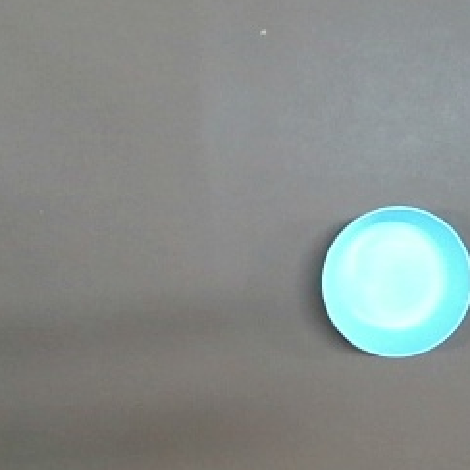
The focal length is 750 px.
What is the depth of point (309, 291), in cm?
64.1
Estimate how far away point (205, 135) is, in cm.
62.0
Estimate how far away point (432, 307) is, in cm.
62.8
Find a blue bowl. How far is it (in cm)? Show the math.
Pixel: (397, 268)
Edges: (397, 207), (397, 357)
Span in the image = 357 - 207 = 150 px
Real span: about 12.5 cm
Depth = focal length * real span / span in the image = 750 * 12.5 / 150 = 62.5 cm
